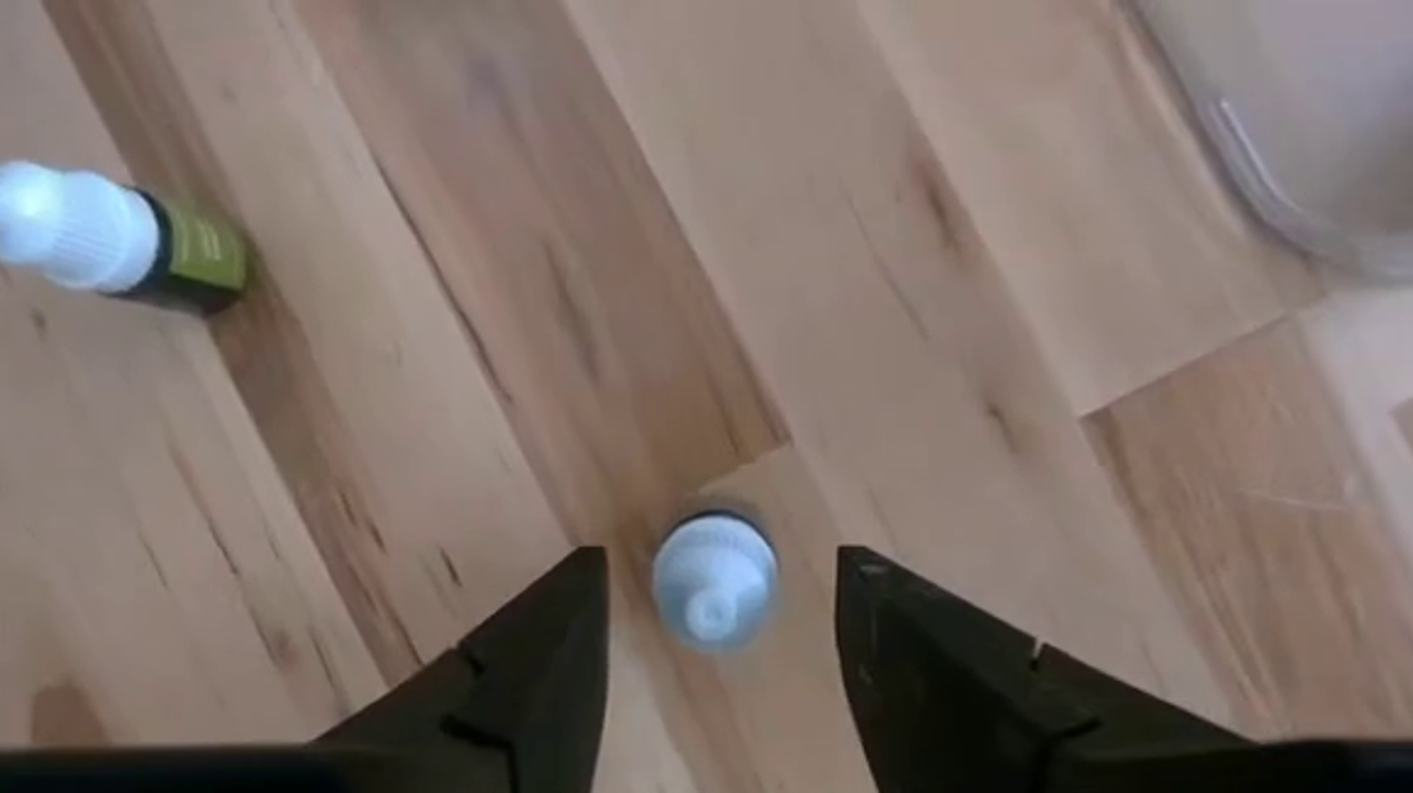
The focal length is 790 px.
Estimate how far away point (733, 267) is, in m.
0.14
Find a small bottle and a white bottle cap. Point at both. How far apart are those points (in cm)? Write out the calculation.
Small bottle: at (123, 245), depth ~ 11.8 cm
White bottle cap: at (59, 220), depth ~ 11.0 cm
Offset in the image plane ~ 0.4 cm
Depth offset = 11.8 - 11.0 = 0.8 cm
Total distance = sqrt(offset in the image plane**2 + depth offset**2) = sqrt(0.4**2 + 0.8**2) = 0.9 cm
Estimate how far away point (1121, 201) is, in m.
0.13
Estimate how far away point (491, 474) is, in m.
0.14
